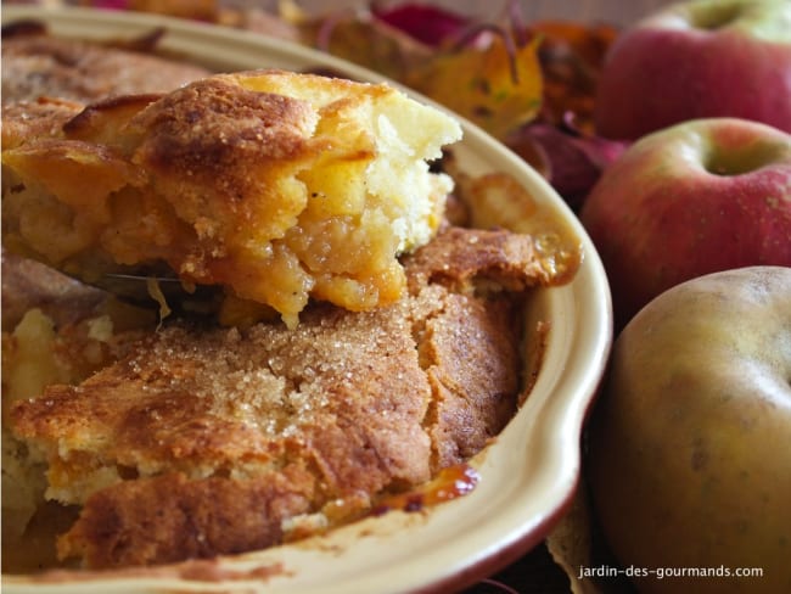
Operator: How far from the camera would you say the dried autumn leaf at (484, 83) is in mm?
Robot: about 641 millimeters
Operator: distance from camera to the spot at pixel (555, 54) in mm?
Robot: about 715 millimeters
Operator: How far back from the lens is the spot at pixel (231, 129) in mm?
Robot: about 419 millimeters
Operator: If I'm looking through this camera, how far away is the spot at pixel (178, 375) in mm?
Robot: about 425 millimeters
Operator: How far back from the lens is the spot at pixel (342, 231) in mm?
Robot: about 430 millimeters
